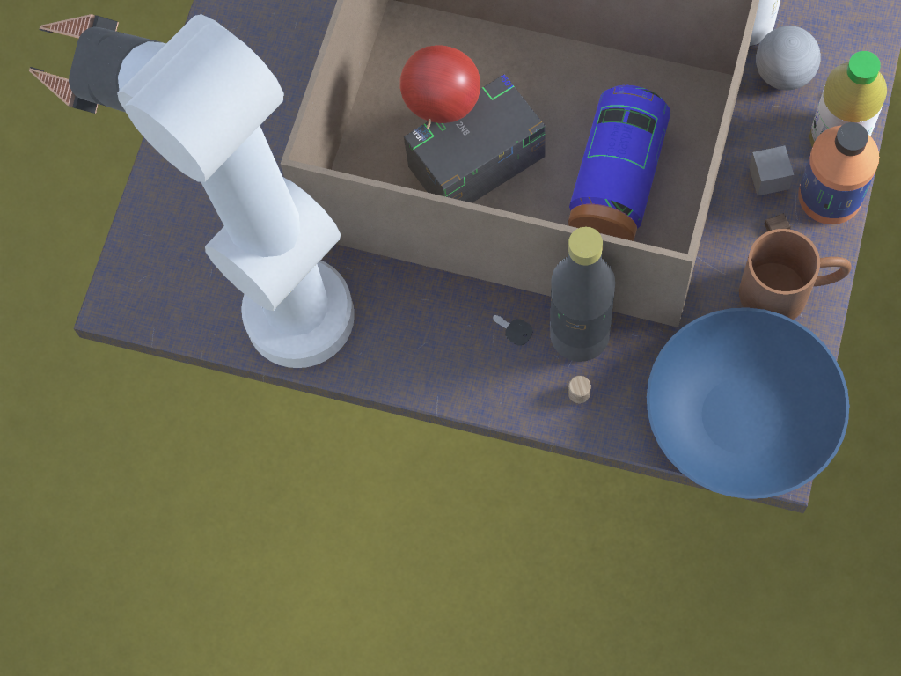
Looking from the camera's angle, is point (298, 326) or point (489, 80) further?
point (489, 80)

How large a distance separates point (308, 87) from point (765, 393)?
54.1cm

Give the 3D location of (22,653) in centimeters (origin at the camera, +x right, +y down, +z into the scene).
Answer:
(-62.5, 46.0, 247.5)

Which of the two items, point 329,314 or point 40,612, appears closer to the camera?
point 329,314

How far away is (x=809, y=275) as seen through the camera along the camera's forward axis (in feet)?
5.545

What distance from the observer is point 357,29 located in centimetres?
175.7

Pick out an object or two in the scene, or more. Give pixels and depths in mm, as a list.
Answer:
- jar (619,161): 1698 mm

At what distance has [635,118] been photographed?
5.623ft

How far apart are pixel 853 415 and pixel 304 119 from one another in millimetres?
1213

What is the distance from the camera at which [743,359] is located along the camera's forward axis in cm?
169.2

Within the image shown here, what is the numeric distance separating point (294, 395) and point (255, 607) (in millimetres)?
329

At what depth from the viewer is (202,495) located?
8.350 feet

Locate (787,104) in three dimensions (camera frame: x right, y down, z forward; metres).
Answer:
(0.358, -0.248, 1.797)

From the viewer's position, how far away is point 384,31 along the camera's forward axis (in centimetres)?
184.9

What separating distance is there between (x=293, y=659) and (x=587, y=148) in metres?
1.044

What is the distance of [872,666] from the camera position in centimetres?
240.8

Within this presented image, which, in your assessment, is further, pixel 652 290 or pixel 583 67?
pixel 583 67

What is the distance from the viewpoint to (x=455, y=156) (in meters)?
1.712
